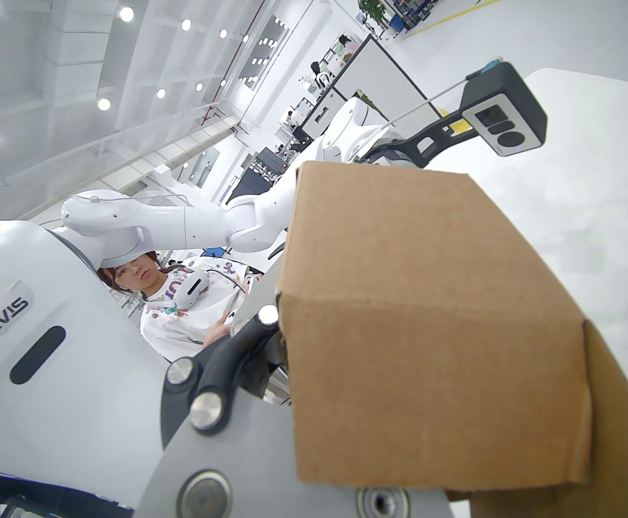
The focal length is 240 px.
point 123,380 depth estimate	12.3 inches.
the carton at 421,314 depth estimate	2.2 inches.
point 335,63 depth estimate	146.7 inches.
